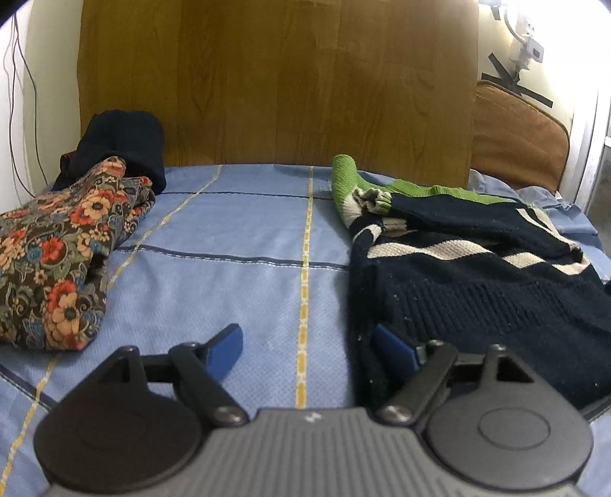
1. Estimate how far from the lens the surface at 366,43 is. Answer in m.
About 0.343 meters.
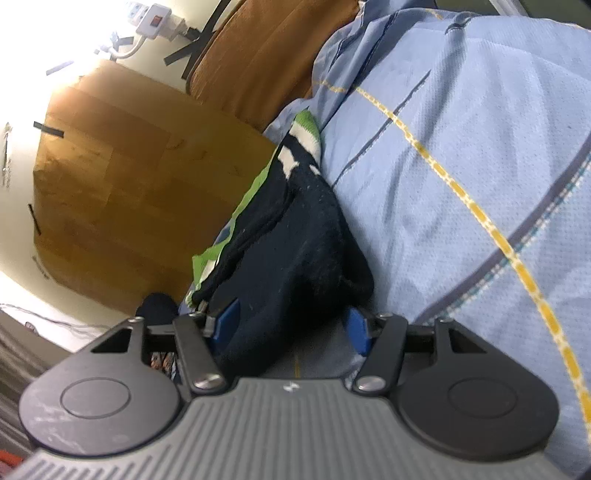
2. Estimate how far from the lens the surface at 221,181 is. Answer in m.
About 0.480 meters.
